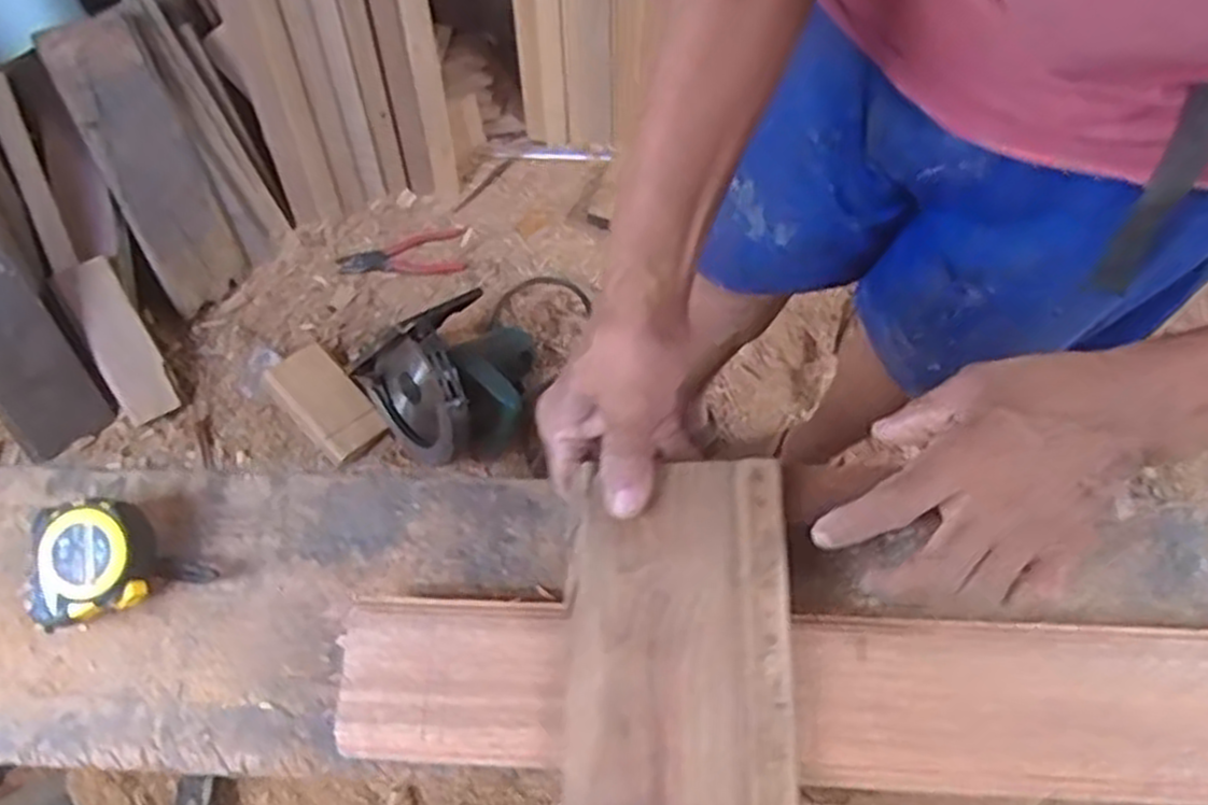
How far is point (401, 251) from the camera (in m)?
1.349
